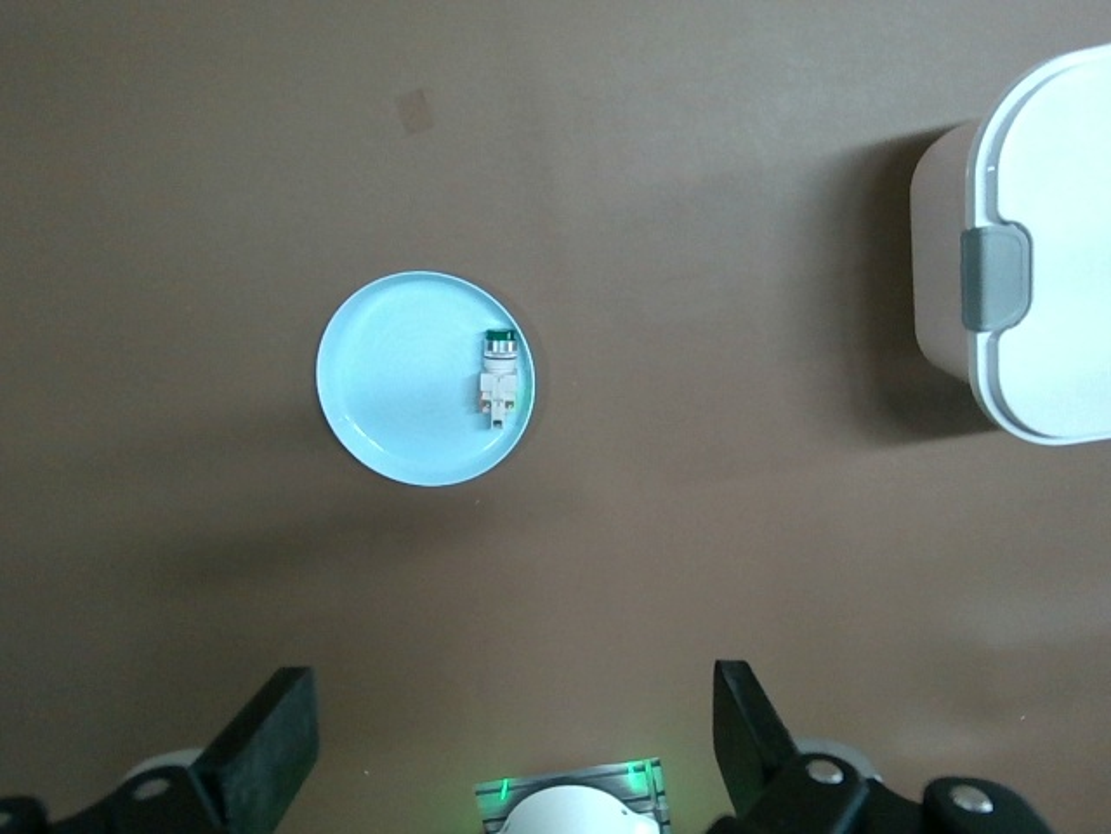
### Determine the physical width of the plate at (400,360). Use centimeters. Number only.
18.5

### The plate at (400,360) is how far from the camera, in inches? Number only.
22.7

